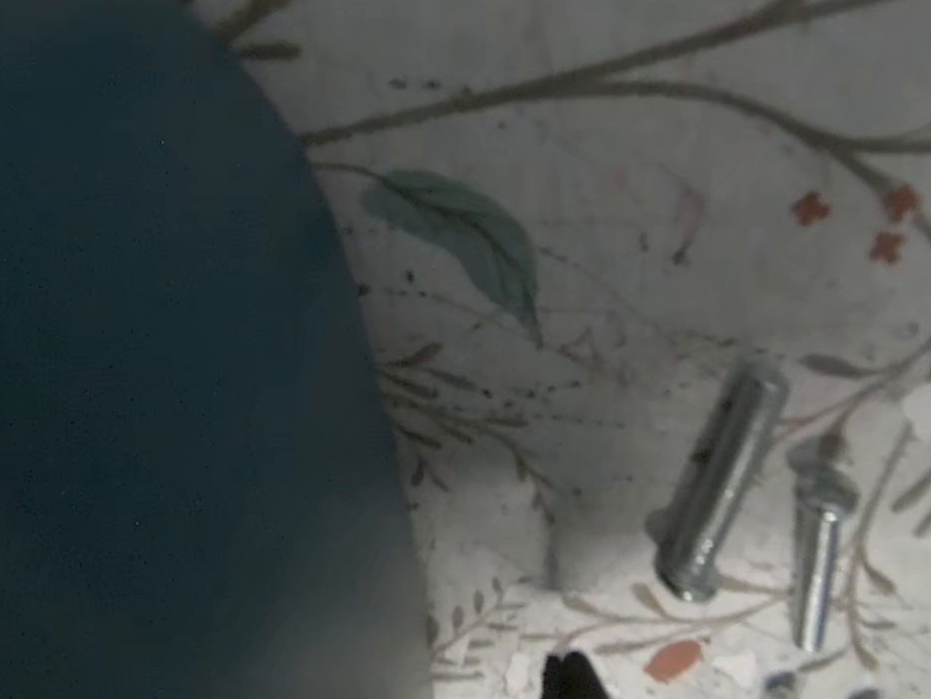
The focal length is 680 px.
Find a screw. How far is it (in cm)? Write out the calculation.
Position in the image: (722, 471)
Opposite edges: (677, 595), (761, 363)
Span in the image = sqrt((761 - 677)^2 + (595 - 363)^2) = 247 px
True span: about 3.4 cm
Distance from the camera = focal length * true span / span in the image = 680 * 3.4 / 247 = 9.4 cm
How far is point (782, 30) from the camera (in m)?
0.069
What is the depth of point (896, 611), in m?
0.107
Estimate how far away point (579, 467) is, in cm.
9.5
